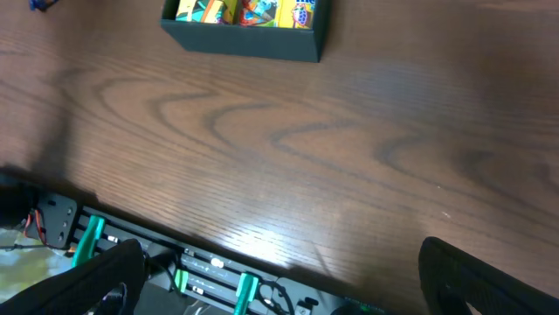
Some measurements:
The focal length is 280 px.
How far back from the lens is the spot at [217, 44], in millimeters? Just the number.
386

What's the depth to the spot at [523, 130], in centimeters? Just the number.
32.3

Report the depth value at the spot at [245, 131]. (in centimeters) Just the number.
39.2

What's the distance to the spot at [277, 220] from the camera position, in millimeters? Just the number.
365

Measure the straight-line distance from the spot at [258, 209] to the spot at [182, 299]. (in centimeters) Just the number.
15.5

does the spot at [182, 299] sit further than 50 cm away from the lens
nope

